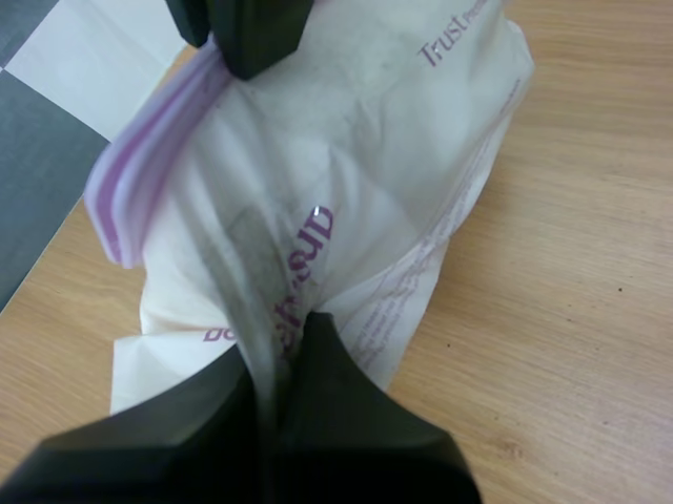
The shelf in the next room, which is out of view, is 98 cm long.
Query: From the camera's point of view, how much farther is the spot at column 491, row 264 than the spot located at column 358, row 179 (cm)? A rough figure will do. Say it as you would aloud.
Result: Five centimetres.
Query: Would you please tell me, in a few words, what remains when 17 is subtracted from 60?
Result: 43
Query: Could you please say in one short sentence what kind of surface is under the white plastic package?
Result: A wood-grain surface is under the white plastic package.
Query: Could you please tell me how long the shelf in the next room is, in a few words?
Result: 98 cm
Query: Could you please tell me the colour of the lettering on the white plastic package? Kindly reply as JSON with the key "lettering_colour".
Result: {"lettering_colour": "purple"}
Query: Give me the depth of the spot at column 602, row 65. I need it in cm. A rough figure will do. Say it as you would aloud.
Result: Twenty centimetres.
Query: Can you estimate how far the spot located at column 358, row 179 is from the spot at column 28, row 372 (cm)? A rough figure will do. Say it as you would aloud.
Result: Thirty centimetres.
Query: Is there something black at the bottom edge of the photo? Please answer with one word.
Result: Yes
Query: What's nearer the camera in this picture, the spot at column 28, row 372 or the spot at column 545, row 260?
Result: The spot at column 545, row 260.
